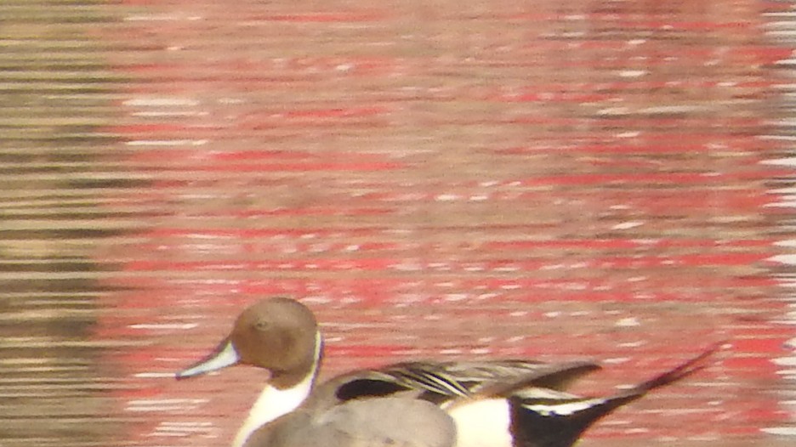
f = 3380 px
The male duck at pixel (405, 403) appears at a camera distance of 9.9 feet.
